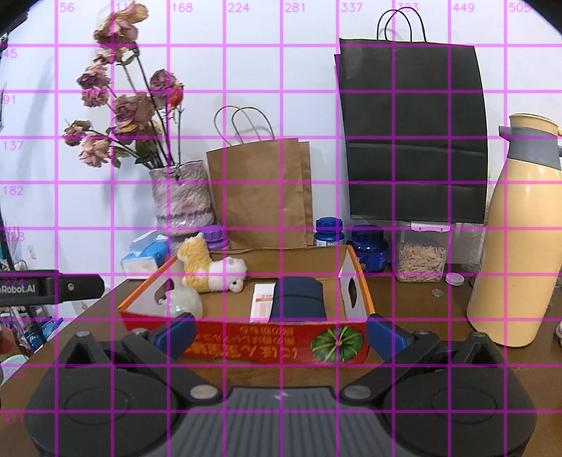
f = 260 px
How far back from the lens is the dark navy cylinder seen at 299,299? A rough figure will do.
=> 33 centimeters
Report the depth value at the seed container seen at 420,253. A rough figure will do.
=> 42 centimeters
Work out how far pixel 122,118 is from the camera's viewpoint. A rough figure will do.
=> 35 centimeters
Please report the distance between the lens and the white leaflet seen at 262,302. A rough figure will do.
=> 38 centimeters
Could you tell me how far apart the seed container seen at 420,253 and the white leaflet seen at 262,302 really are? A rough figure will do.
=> 29 centimeters
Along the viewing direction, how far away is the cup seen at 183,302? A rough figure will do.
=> 35 centimeters
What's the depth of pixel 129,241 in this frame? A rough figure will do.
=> 72 centimeters
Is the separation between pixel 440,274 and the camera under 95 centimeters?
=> Yes
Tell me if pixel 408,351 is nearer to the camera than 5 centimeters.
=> No
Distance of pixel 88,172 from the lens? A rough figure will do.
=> 66 centimeters
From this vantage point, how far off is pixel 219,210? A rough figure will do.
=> 54 centimeters
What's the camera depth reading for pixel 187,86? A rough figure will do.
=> 50 centimeters
